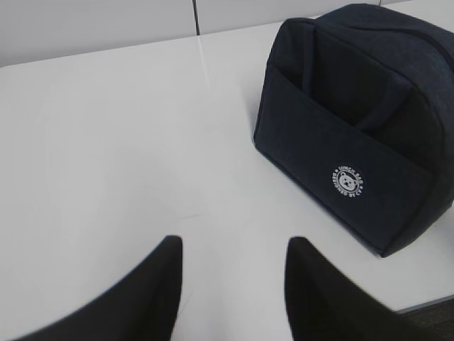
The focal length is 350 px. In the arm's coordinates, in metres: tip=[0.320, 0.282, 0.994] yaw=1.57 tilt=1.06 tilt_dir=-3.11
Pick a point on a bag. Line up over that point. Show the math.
Bag: at (355, 121)
Going straight down, the gripper lands: below the image
Error right in the image: about 0.108 m
Error up in the image: about 0.182 m
Image right, in the arm's axes = (cos(yaw), sin(yaw)) = (cos(1.57), sin(1.57)) = (0.001, 1.000)
Image up, in the arm's axes = (-sin(yaw), cos(yaw)) = (-1.000, 0.001)
Move = error right * image right + error up * image up = 0.108 * (0.001, 1.000) + 0.182 * (-1.000, 0.001) = (-0.182, 0.108) m
Target = tip + move = (0.320, 0.282) + (-0.182, 0.108) = (0.138, 0.390) m
Length of the move = sqrt((-0.182)^2 + 0.108^2) = 0.212 m
Lined up to begin with (within 0.02 m)? 0.212 >= 0.02, so no
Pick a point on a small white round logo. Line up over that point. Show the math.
Small white round logo: at (347, 180)
Going straight down, the gripper lands: below the image
Error right in the image: about 0.109 m
Error up in the image: about 0.158 m
Image right, in the arm's axes = (cos(yaw), sin(yaw)) = (cos(1.57), sin(1.57)) = (0.001, 1.000)
Image up, in the arm's axes = (-sin(yaw), cos(yaw)) = (-1.000, 0.001)
Move = error right * image right + error up * image up = 0.109 * (0.001, 1.000) + 0.158 * (-1.000, 0.001) = (-0.158, 0.109) m
Target = tip + move = (0.320, 0.282) + (-0.158, 0.109) = (0.162, 0.391) m
Length of the move = sqrt((-0.158)^2 + 0.109^2) = 0.192 m
Lined up to begin with (within 0.02 m)? 0.192 >= 0.02, so no
